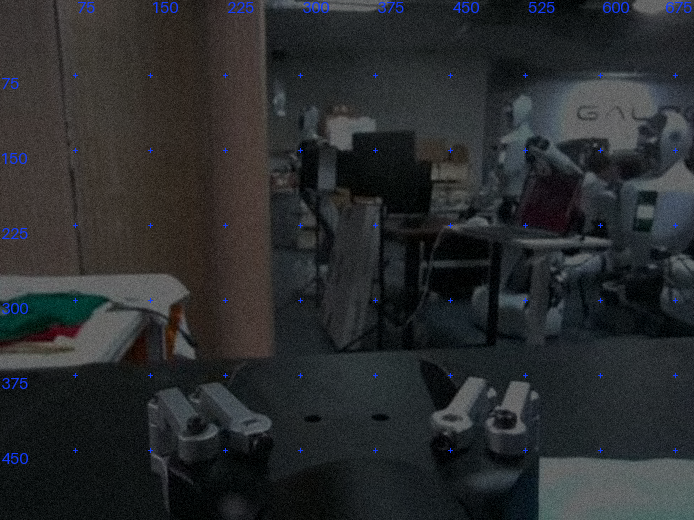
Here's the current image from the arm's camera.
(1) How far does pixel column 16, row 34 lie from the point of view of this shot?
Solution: 1.39 m
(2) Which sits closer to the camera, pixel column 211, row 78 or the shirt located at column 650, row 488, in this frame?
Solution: the shirt located at column 650, row 488
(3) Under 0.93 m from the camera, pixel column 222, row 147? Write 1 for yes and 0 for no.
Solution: 0
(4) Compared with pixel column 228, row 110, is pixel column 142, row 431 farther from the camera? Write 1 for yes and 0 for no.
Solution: 0
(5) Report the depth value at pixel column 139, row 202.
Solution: 1.65 m
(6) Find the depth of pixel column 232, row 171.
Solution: 1.61 m
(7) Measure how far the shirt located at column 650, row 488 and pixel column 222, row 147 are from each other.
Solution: 1.55 m
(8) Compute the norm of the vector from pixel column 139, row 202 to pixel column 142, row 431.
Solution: 1.38 m
